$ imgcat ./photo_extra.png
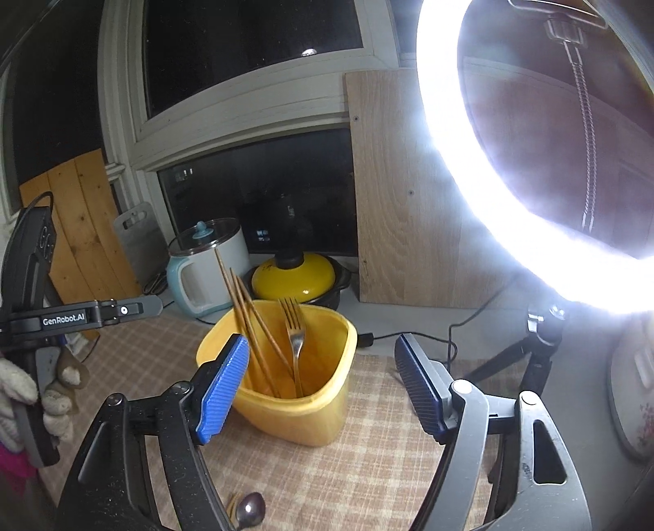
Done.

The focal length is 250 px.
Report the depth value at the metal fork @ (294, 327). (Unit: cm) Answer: 26.5 centimeters
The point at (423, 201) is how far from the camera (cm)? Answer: 36.0 centimeters
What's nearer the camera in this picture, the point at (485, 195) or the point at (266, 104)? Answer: the point at (485, 195)
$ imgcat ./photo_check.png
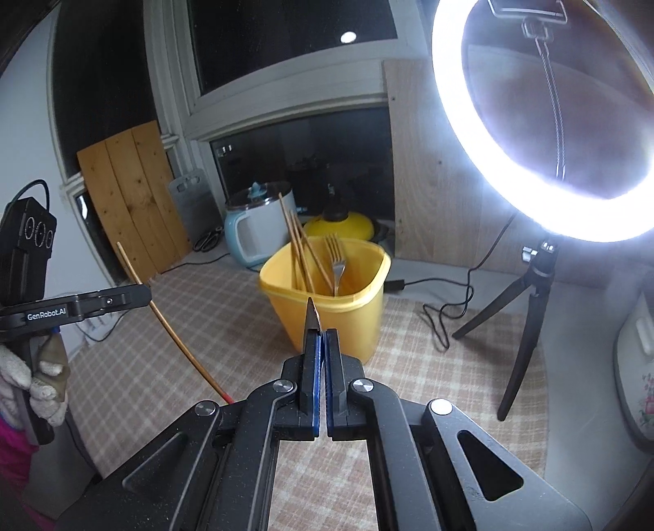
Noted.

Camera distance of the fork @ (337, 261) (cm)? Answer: 34.1 centimeters
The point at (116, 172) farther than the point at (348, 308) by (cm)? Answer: 22.7 centimeters
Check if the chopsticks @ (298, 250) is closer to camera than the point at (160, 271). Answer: yes
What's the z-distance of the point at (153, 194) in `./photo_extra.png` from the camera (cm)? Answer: 60.6 centimeters
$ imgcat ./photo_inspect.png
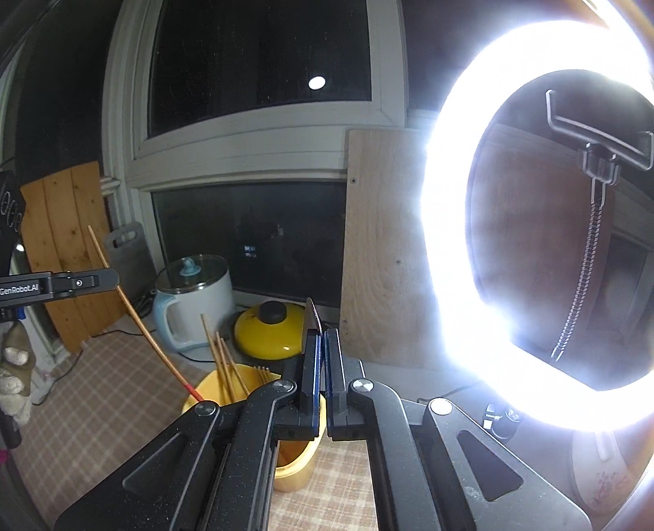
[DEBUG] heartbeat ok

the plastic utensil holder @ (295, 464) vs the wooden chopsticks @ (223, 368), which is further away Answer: the wooden chopsticks
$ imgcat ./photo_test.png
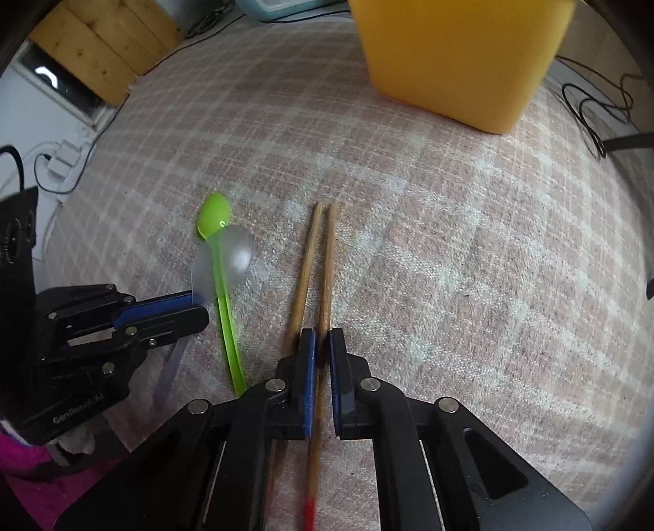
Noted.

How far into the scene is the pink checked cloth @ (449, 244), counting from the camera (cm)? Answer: 12.3 centimeters
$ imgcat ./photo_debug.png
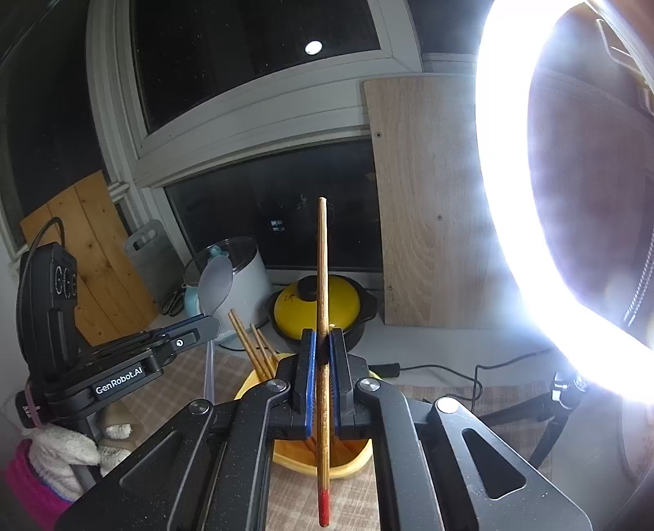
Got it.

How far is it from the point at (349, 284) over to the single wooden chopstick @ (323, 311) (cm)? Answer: 30.6 centimeters
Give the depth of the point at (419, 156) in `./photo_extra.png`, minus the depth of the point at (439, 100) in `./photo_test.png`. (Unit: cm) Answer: 20.9 centimeters
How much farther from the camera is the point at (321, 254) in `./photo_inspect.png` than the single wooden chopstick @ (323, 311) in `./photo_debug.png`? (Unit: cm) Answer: 41.1 centimeters
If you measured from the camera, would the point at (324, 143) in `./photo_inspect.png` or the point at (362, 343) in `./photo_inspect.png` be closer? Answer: the point at (324, 143) in `./photo_inspect.png`
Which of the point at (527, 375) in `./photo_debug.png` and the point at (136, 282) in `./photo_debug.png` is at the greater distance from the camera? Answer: the point at (136, 282) in `./photo_debug.png`
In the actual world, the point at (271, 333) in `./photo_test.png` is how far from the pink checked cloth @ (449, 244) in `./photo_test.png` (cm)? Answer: 10.9 centimeters
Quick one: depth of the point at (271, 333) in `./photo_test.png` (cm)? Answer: 13.5 centimeters
